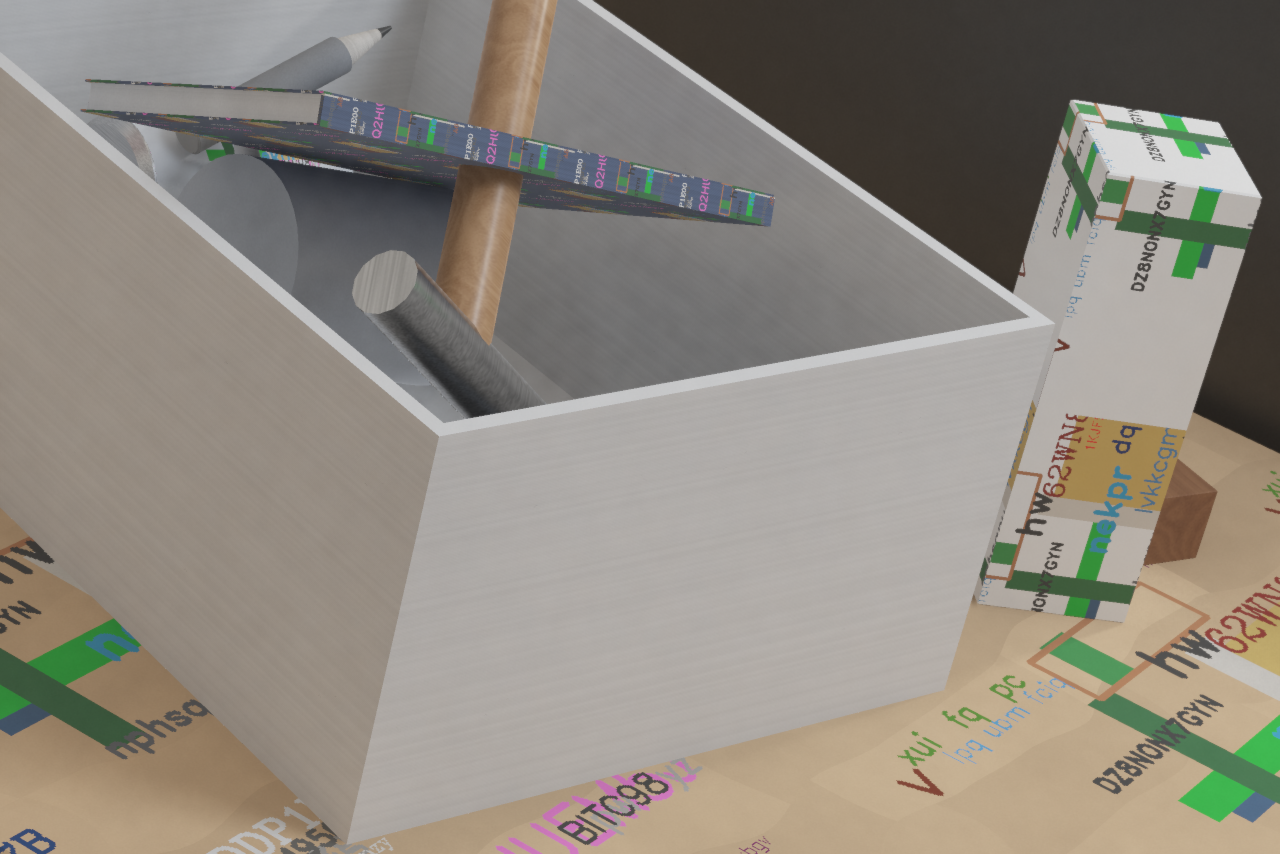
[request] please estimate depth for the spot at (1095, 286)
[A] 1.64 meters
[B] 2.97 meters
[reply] [A] 1.64 meters
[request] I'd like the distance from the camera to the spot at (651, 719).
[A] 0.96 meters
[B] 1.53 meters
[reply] [B] 1.53 meters
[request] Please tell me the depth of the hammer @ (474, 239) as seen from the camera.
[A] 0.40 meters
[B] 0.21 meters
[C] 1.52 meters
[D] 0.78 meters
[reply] [C] 1.52 meters
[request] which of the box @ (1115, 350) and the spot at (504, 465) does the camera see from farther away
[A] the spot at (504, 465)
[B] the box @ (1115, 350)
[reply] [B] the box @ (1115, 350)
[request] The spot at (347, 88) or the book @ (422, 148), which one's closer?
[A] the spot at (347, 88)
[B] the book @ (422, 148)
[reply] [B] the book @ (422, 148)
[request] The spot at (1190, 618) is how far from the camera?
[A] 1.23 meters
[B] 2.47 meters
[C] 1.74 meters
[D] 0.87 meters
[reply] [C] 1.74 meters
